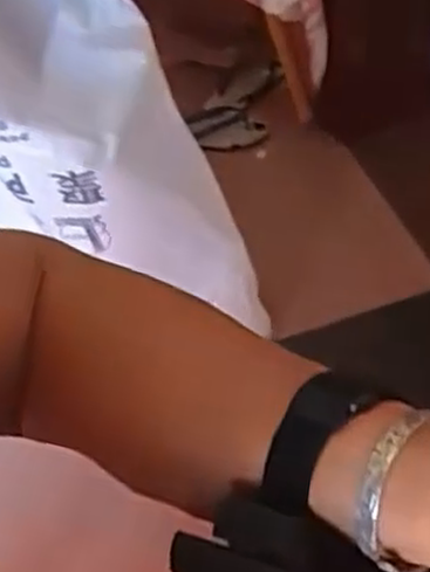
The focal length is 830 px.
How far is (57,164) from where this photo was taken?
965 mm

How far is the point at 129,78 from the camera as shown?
41.20 inches

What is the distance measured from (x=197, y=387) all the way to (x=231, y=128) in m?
1.361

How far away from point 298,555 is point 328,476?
0.026 meters

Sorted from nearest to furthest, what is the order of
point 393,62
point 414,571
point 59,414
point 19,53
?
1. point 414,571
2. point 59,414
3. point 19,53
4. point 393,62

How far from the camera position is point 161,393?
36.9 centimetres

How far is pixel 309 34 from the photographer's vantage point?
141.9 cm

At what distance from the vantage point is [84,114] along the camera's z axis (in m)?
1.063

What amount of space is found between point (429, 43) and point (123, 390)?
56.26 inches

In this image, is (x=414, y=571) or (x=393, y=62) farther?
(x=393, y=62)

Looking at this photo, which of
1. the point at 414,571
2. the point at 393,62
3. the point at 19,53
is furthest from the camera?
the point at 393,62

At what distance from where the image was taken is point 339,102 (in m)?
1.792

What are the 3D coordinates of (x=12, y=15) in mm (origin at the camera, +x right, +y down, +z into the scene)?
(-272, -362, 1108)

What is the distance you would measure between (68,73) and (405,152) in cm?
92.0

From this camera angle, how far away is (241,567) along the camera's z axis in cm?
29.1

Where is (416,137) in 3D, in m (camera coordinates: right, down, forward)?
(0.430, -0.316, 1.727)

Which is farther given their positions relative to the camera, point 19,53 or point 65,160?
point 19,53

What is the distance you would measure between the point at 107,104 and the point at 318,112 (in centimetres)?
87.5

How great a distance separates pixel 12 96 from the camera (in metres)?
1.086

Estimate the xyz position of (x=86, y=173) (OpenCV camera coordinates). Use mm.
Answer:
(-148, -131, 971)

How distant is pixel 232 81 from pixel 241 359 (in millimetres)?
1481

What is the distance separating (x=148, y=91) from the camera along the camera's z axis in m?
1.050

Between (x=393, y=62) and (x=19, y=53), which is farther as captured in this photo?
(x=393, y=62)
